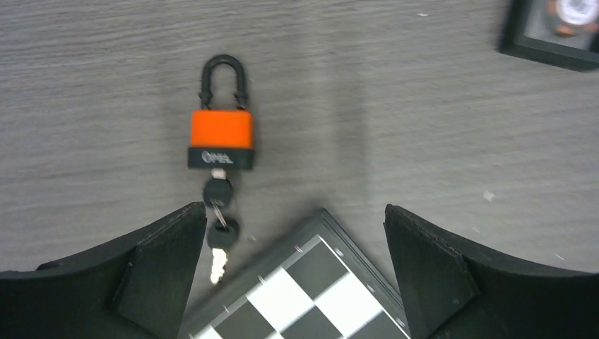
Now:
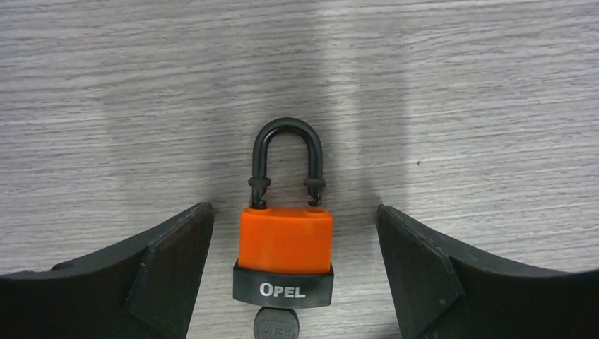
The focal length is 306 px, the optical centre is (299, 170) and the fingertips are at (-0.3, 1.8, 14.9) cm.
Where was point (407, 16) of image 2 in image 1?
out of view
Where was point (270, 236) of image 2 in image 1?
[210, 124]
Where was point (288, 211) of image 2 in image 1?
[223, 111]
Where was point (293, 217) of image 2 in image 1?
[224, 112]
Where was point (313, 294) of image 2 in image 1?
[239, 161]
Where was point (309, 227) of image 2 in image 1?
[234, 117]
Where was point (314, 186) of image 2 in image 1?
[240, 97]
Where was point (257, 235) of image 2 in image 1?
[202, 125]
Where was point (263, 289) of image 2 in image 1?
[205, 157]
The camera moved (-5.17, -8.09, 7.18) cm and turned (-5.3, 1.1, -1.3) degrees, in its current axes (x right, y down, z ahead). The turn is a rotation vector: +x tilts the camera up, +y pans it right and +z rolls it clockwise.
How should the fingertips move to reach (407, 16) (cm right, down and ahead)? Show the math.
Same point in image 1: out of view, so can't triangulate
Depth ≈ 13.2 cm
Right of the camera = (x - centre x) × depth / focal length = (407 - 299) × 13.2 / 306 = 4.7 cm
Down from the camera = (y - centre y) × depth / focal length = (16 - 170) × 13.2 / 306 = -6.6 cm
Offset = (right, down, depth) - fingertips = (4.7, -6.6, 13.2) - (-0.3, 1.8, 14.9) = (5.0, -8.4, -1.7) cm
Between the fingers? no
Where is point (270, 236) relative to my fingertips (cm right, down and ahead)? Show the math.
Same point in image 1: (210, 124)
Lens distortion: small
With the camera's turn undone = (210, 124) rotated by (5.3, -1.1, 1.3) degrees = (203, 92)
Parallax in y = 92 - 236 = -144 px
Pixels from centre = 92 - 170 = -78 px
Depth = (focal length × move down - pixels from centre × move ahead) / parallax = (306 × (-8.09) - (-78) × 7.18) / (-144) = (-2475.54 - (-560.04)) / (-144) = -1915.5 / (-144) = 13.3 cm
Right of the camera = (x - centre x) × depth / focal length = (270 - 299) × 13.3 / 306 = -1.3 cm
Down from the camera = (y - centre y) × depth / focal length = (236 - 170) × 13.3 / 306 = 2.9 cm
Offset = (right, down, depth) - fingertips = (-1.3, 2.9, 13.3) - (-0.3, 1.8, 14.9) = (-1.0, 1.1, -1.6) cm
Between the fingers? yes
